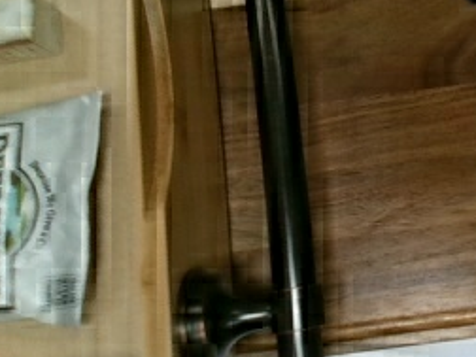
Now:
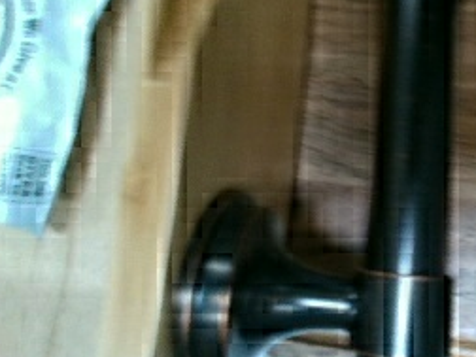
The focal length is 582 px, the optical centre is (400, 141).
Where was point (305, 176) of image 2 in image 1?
[237, 249]
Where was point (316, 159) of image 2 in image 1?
[242, 237]
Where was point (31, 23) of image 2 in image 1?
[49, 198]
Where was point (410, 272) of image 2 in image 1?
[295, 286]
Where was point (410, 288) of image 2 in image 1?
[296, 294]
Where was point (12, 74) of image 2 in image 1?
[43, 231]
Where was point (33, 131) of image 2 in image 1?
[62, 263]
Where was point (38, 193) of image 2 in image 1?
[72, 300]
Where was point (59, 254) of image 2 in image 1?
[90, 336]
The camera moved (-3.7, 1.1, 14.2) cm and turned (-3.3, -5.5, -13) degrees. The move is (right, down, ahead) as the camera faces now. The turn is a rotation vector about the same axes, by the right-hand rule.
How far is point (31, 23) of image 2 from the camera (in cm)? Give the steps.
Match in image 1: (49, 198)
Lens distortion: small
Corrected for the turn = (49, 198) rotated by (3.3, 5.5, 13) degrees = (121, 92)
Parallax in x = 121 - 31 = 90 px
Pixels from centre = 121 - 400 = -279 px
Depth = (focal length × move right - pixels from centre × move ahead) / parallax = (582 × (-3.7) - (-279) × 14.2) / 90 = (-2153.4 - (-3961.8)) / 90 = 1808.4 / 90 = 20.1 cm
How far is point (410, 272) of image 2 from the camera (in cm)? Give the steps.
Match in image 1: (295, 286)
Lens distortion: small
Corrected for the turn = (295, 286) rotated by (3.3, 5.5, 13) degrees = (327, 229)
Parallax in x = 327 - 410 = -83 px
Pixels from centre = 327 - 400 = -73 px
Depth = (focal length × move right - pixels from centre × move ahead) / parallax = (582 × (-3.7) - (-73) × 14.2) / (-83) = (-2153.4 - (-1036.6)) / (-83) = -1116.8 / (-83) = 13.5 cm
